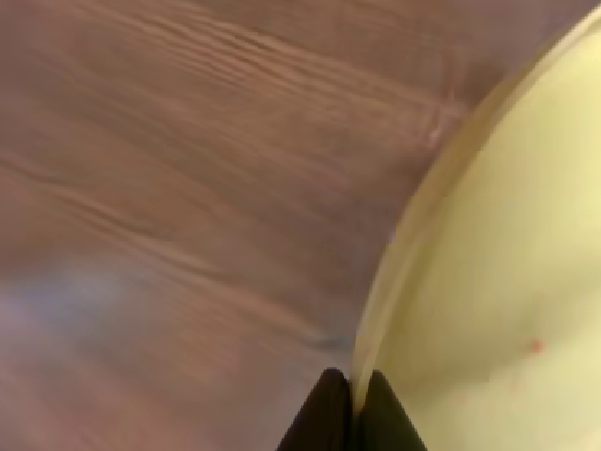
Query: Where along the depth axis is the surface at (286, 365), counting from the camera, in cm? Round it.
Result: 32 centimeters
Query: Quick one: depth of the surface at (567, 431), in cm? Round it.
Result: 11 centimeters
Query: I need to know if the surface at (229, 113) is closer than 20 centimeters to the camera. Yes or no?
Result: no
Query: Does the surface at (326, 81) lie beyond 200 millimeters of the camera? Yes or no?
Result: yes
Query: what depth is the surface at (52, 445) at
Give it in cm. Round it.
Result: 41 centimeters
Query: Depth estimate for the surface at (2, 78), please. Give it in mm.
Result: 432 millimeters
